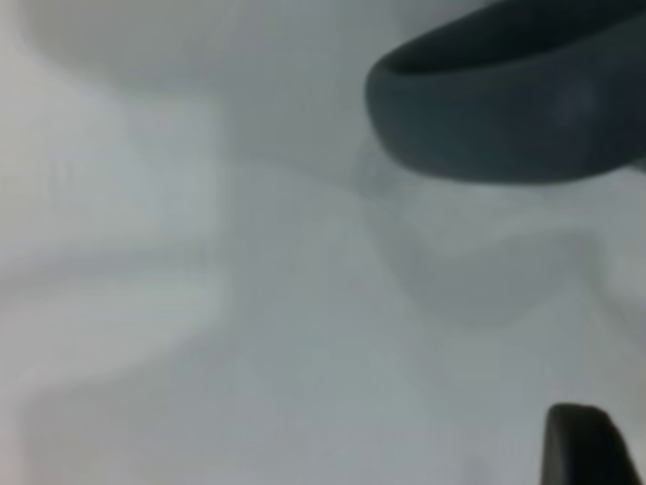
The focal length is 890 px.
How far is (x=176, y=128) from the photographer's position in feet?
0.544

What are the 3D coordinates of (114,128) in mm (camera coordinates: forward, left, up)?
(163, 38, 21)

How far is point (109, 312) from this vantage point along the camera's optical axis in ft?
0.558

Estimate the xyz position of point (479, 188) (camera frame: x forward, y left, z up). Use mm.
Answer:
(186, -33, 11)

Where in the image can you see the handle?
(579, 115)

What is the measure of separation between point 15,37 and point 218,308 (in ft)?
0.202

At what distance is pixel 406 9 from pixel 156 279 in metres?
0.071

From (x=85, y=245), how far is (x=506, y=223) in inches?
3.39

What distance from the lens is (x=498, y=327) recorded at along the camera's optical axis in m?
0.194

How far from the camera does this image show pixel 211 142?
0.552 feet

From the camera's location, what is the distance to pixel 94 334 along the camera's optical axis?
17.0cm

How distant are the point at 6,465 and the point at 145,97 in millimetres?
74

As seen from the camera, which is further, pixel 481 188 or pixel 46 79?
pixel 481 188

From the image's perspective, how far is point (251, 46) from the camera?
0.545ft

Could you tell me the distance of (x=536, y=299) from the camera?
0.642 ft

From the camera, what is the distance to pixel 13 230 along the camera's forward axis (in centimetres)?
16.2

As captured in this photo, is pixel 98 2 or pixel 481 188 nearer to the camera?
pixel 98 2

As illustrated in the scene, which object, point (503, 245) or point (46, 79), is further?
point (503, 245)
